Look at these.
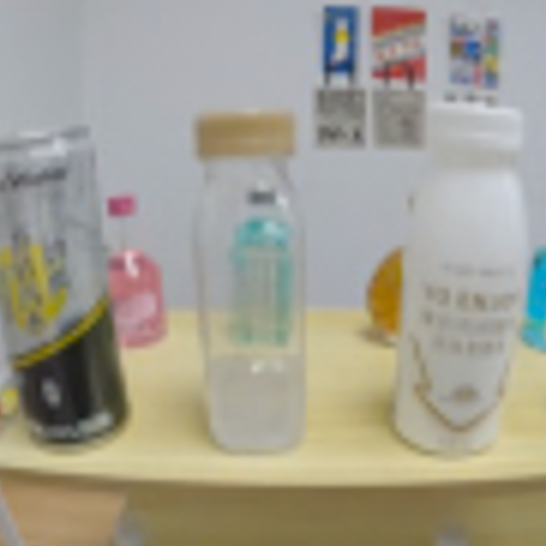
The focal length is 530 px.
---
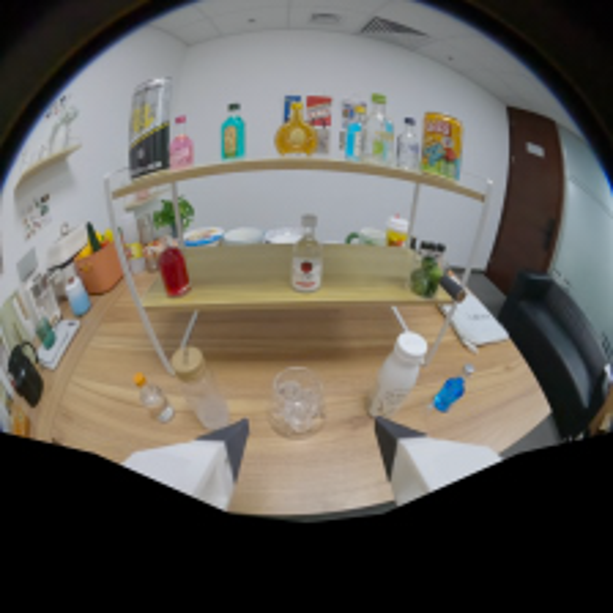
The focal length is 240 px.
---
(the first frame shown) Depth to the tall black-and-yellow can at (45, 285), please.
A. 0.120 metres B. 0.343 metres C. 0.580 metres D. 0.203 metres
D. 0.203 metres
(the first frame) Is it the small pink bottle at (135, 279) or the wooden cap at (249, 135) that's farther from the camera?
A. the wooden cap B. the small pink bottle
B. the small pink bottle
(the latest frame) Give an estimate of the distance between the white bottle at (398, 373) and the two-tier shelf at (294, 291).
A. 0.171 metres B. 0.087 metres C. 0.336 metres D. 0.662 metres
A. 0.171 metres
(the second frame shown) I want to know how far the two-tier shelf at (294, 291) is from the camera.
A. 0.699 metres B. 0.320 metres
B. 0.320 metres
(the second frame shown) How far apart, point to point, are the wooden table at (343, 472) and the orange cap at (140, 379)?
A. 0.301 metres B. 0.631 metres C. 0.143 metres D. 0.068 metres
A. 0.301 metres
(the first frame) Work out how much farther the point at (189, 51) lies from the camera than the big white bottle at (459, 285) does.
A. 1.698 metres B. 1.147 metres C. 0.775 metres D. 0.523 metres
A. 1.698 metres
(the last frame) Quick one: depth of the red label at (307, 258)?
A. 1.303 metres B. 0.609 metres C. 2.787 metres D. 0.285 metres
D. 0.285 metres
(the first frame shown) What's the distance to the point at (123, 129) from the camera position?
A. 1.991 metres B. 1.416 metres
A. 1.991 metres
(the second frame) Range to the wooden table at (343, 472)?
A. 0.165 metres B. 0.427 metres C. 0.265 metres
C. 0.265 metres
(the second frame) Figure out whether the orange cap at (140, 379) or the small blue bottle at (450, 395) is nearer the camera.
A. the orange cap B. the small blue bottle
A. the orange cap
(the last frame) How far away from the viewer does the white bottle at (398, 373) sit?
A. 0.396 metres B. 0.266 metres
B. 0.266 metres
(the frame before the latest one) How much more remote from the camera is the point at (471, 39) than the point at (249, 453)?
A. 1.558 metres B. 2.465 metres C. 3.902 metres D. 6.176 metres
A. 1.558 metres
